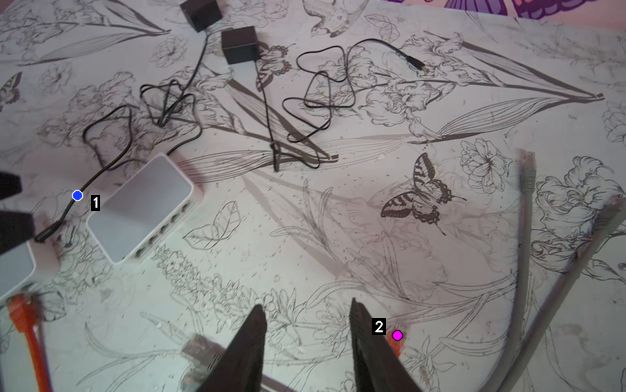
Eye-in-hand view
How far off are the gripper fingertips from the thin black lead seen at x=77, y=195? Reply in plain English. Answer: The gap between the jaw tips and the thin black lead seen at x=77, y=195 is about 31 centimeters.
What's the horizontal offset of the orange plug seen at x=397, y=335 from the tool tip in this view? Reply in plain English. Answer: Centering the tool tip on the orange plug seen at x=397, y=335 calls for a sideways translation of 8 centimeters right.
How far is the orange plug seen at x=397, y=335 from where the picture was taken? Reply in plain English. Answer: The camera sees the orange plug seen at x=397, y=335 at a depth of 20 centimeters.
